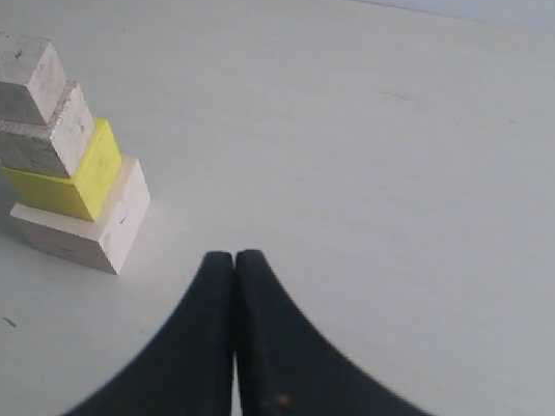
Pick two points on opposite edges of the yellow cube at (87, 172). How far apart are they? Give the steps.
Real size ≈ 8.3 cm
Edge pixels: (25, 204), (121, 156)
Apparent size = √((121 - 25)² + (204 - 156)²) = 107 px
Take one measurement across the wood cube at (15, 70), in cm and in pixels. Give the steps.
Real size ≈ 5.3 cm
Edge pixels: (9, 119), (20, 36)
Apparent size = √((20 - 9)² + (119 - 36)²) = 84 px
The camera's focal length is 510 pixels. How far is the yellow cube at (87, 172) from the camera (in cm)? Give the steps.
Depth = focal length × real size / apparent size = 510 × 8.3 / 107 = 39.6 cm
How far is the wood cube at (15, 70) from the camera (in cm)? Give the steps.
Depth = focal length × real size / apparent size = 510 × 5.3 / 84 = 32.2 cm
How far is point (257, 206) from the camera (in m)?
0.503
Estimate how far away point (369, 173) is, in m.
0.520
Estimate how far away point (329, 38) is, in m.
0.629
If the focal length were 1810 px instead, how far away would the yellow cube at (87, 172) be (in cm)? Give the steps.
Depth = focal length × real size / apparent size = 1810 × 8.3 / 107 = 140.4 cm
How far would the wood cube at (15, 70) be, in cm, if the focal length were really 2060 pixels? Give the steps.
Depth = focal length × real size / apparent size = 2060 × 5.3 / 84 = 130.0 cm
